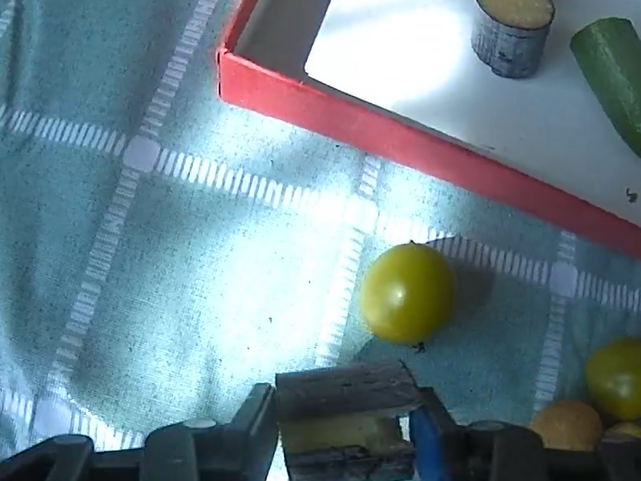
Express, in the camera's frame, the shift needed to bring the yellow-green round tomato @ (408, 293) to the location of the yellow core @ (346, 427): left/right, up/down, forward/back. Give it in meters.
left by 0.021 m, then down by 0.027 m, then back by 0.063 m
Is the yellow-green round tomato @ (408, 293) less wide than 0.02 m? Return a boolean.
false
